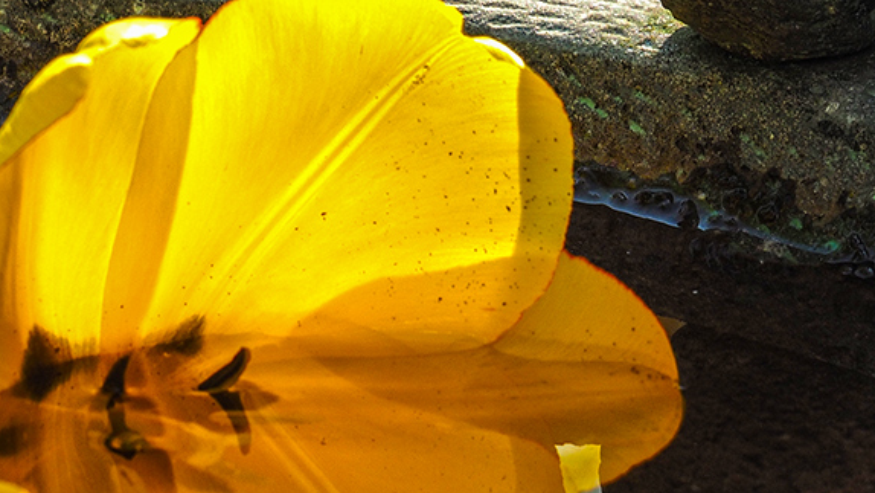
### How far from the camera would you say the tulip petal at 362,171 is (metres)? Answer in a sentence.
From the look of it, the tulip petal at 362,171 is 0.333 metres from the camera.

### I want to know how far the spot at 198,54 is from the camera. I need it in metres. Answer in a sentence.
The picture puts the spot at 198,54 at a depth of 0.318 metres.

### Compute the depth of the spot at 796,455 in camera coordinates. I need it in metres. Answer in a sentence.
In this image, the depth of the spot at 796,455 is roughly 0.348 metres.

